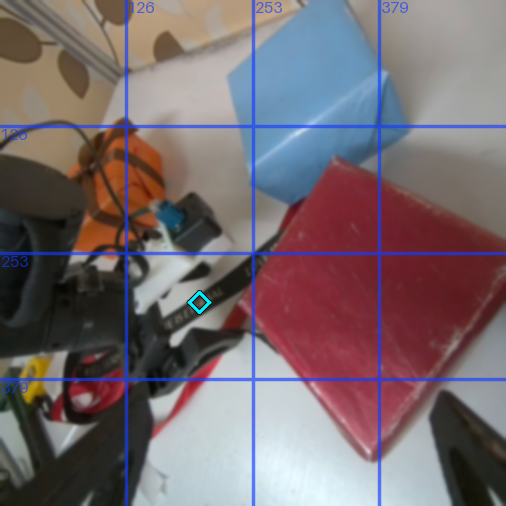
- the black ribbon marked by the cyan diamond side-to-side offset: 10.8 centimetres left
